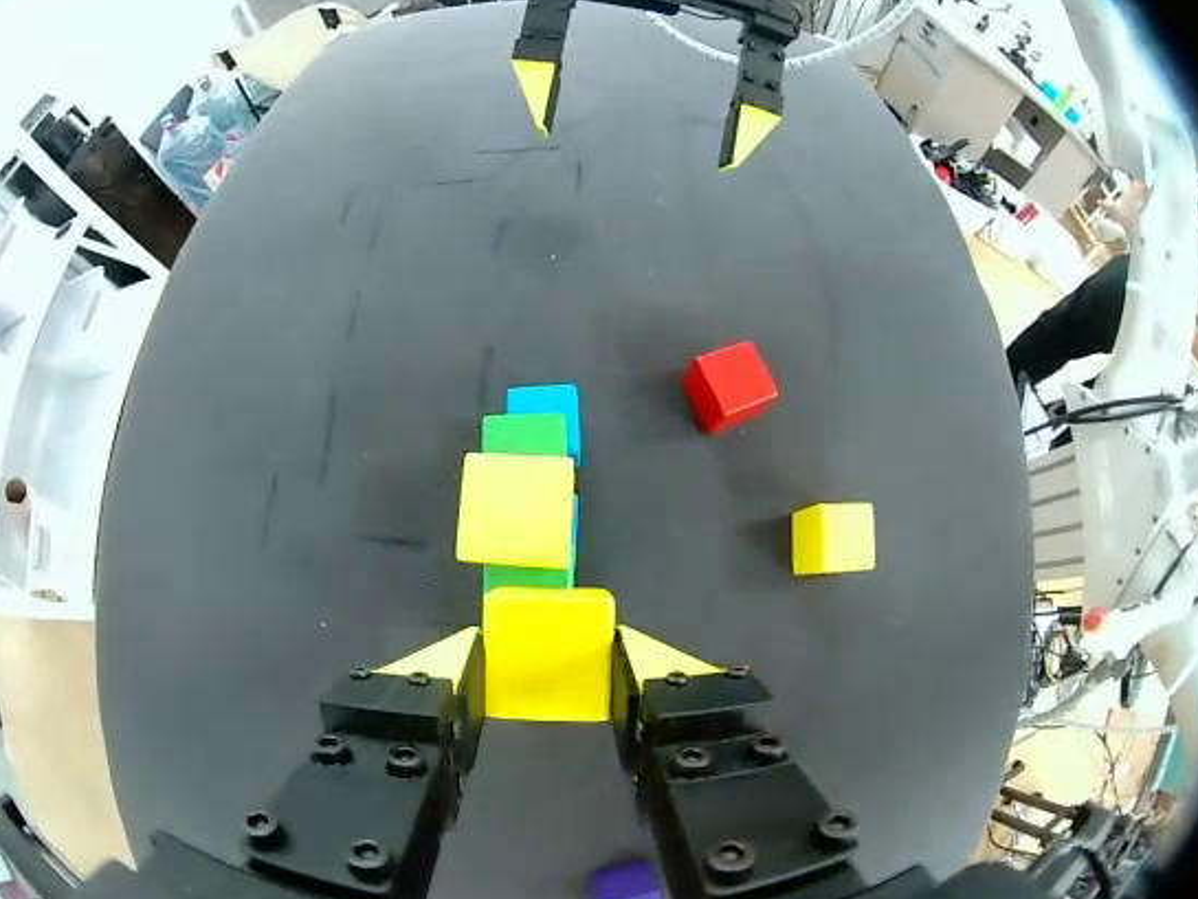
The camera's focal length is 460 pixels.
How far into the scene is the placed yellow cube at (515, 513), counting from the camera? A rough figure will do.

12 centimetres or so.

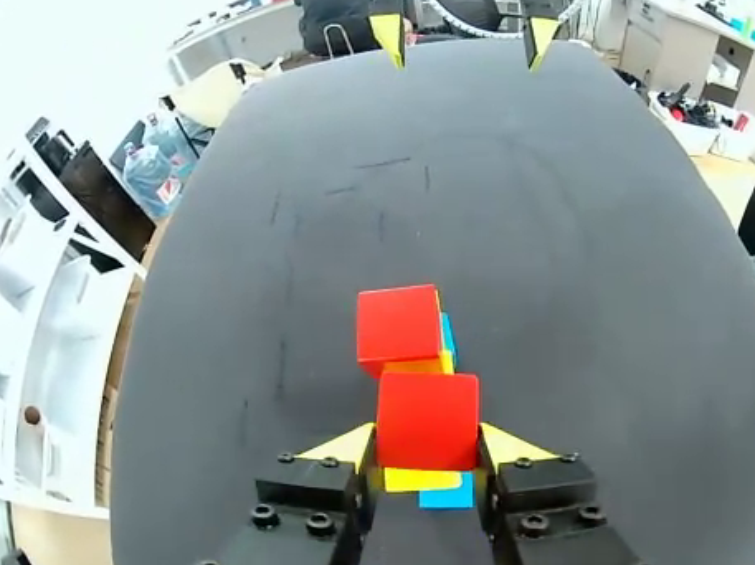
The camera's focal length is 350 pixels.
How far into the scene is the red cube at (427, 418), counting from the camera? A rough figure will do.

10 centimetres or so.

